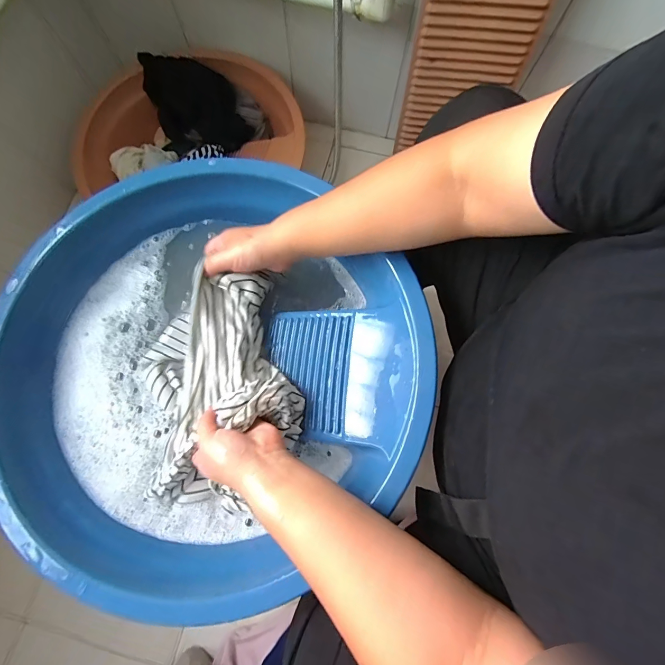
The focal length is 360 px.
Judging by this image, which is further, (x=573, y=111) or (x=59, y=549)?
(x=59, y=549)

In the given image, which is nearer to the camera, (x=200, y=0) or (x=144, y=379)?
(x=144, y=379)

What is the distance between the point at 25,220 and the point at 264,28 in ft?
2.22

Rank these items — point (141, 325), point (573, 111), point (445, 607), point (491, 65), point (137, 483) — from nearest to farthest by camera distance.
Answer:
point (573, 111) < point (445, 607) < point (137, 483) < point (141, 325) < point (491, 65)

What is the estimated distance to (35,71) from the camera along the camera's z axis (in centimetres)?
76.9

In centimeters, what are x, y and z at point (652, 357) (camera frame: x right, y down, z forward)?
(15.6, 1.2, 17.3)

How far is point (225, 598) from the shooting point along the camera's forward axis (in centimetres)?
33.1

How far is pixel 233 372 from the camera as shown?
0.40 metres

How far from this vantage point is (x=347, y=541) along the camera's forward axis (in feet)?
0.90

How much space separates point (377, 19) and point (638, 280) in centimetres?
71.6

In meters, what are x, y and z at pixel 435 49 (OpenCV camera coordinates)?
(0.175, -0.483, 0.607)

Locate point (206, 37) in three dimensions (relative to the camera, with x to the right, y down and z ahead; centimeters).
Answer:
(-28.3, -66.6, 80.2)

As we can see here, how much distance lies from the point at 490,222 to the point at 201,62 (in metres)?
0.87

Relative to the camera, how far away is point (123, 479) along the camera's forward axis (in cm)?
41.4

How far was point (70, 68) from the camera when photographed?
796 millimetres

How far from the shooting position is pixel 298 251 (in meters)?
0.40

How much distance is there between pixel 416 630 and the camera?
23.7 cm

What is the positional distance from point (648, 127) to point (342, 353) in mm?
313

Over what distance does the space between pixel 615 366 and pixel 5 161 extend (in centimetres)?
112.2

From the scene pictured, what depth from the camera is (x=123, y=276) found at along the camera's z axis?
18.86 inches

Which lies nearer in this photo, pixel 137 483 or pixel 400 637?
pixel 400 637

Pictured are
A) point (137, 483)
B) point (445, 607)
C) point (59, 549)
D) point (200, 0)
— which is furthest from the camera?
point (200, 0)

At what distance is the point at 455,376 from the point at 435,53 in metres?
0.58
